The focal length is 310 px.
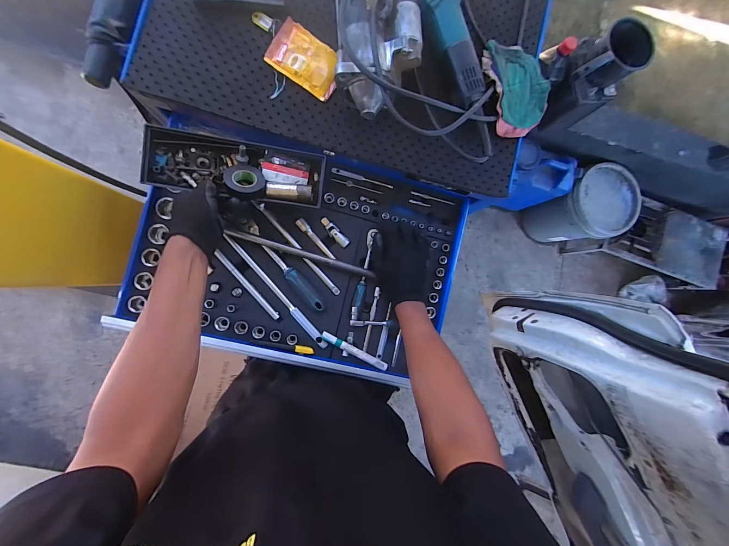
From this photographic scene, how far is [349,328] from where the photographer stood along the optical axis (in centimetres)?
60.4

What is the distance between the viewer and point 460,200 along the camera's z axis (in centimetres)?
62.9

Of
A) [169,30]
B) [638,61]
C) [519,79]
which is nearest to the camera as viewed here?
[169,30]

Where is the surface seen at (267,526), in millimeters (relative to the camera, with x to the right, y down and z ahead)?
(-71, 186, 225)

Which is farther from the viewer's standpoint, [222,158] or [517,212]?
[517,212]

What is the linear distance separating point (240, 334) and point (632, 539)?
2.559 ft

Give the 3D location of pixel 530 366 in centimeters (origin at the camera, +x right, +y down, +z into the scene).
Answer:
(32.1, 18.1, 59.5)

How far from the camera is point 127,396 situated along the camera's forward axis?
1.092 ft

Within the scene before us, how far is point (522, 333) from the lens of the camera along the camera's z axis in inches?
23.76

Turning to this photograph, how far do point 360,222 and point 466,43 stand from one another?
347 millimetres

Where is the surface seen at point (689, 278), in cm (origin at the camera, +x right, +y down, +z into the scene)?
(158.3, 2.6, 149.4)

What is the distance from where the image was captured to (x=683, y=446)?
1.131ft

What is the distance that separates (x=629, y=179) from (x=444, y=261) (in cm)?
112.0

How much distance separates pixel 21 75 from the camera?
4.403 feet

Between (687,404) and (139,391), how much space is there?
594mm

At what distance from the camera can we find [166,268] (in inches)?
15.72

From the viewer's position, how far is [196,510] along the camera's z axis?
0.816ft

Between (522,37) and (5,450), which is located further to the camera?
(5,450)

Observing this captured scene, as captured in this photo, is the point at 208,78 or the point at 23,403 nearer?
the point at 208,78

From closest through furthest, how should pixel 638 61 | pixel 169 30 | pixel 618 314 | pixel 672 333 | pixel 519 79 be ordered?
pixel 672 333, pixel 618 314, pixel 169 30, pixel 519 79, pixel 638 61

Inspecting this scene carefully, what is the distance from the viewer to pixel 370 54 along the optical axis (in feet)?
1.492

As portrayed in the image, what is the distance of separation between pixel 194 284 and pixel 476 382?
4.728 feet

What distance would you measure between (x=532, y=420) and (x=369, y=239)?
571 mm
